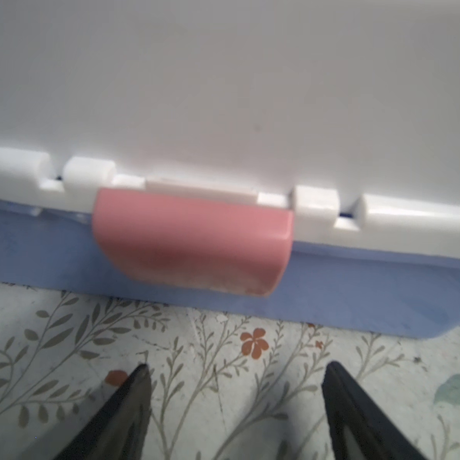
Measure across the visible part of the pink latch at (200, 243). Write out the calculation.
Physical size ≈ 4.7 cm
Opposite edges: (92, 230), (290, 255)
Size in the image = √((290 − 92)² + (255 − 230)²) = 200 px
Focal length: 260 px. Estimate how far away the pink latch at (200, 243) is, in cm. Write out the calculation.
Depth = focal length × physical size ÷ size in the image = 260 × 4.7 ÷ 200 = 6.1 cm
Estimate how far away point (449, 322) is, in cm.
11.6
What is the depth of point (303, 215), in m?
0.07
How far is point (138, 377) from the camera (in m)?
0.08
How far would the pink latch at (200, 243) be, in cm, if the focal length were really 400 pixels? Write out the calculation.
Depth = focal length × physical size ÷ size in the image = 400 × 4.7 ÷ 200 = 9.4 cm
